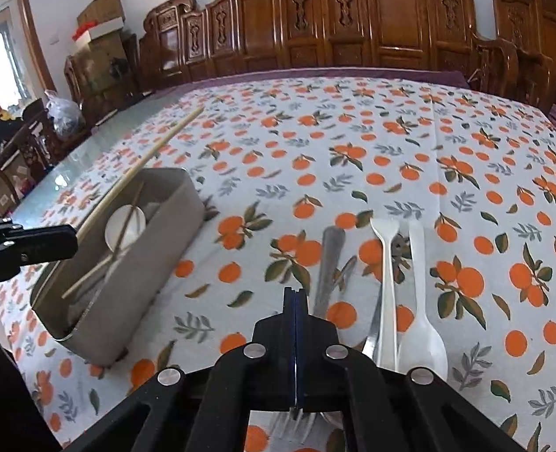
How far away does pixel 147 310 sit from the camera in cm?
21.7

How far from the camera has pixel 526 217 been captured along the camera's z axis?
0.634 feet

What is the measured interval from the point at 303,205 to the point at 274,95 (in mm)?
385

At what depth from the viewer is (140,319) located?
8.28 inches

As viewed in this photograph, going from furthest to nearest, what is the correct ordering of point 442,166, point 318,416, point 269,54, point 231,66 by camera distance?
point 231,66
point 269,54
point 442,166
point 318,416

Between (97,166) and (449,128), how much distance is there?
0.708 meters

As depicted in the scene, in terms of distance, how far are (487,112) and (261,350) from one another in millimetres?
547

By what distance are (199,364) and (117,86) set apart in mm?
2079

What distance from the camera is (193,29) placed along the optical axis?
1306 millimetres

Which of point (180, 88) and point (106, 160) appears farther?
point (180, 88)

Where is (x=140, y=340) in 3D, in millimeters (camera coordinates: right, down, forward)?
(-119, 96, 195)

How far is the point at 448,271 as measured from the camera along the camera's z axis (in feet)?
0.598

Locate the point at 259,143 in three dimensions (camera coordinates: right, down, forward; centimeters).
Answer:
(-2.7, -12.1, 38.7)

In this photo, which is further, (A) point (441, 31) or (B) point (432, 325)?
(A) point (441, 31)

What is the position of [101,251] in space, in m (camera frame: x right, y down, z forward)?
(-0.215, 0.030, 0.279)

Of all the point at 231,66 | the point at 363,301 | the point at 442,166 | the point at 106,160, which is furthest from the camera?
the point at 231,66

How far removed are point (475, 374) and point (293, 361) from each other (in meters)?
0.142

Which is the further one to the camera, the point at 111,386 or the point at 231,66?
the point at 231,66

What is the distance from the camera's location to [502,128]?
0.316 m

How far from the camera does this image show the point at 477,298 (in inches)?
6.27

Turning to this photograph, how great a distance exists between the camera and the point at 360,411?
53 millimetres

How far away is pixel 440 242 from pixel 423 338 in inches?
3.61

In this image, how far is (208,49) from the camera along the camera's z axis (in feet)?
4.399
